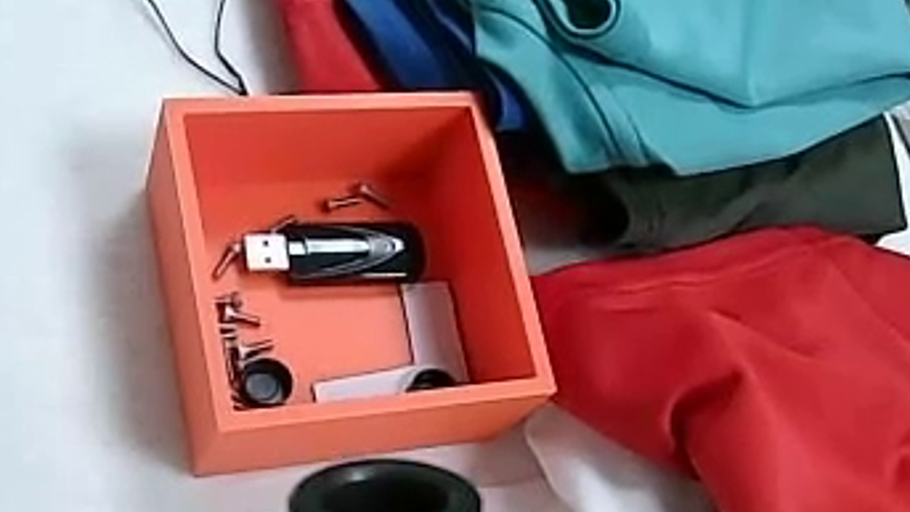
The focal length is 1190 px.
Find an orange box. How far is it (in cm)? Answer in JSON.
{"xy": [240, 163], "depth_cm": 37.1}
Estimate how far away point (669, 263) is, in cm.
39.7
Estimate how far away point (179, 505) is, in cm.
35.3
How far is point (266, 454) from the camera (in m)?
0.347
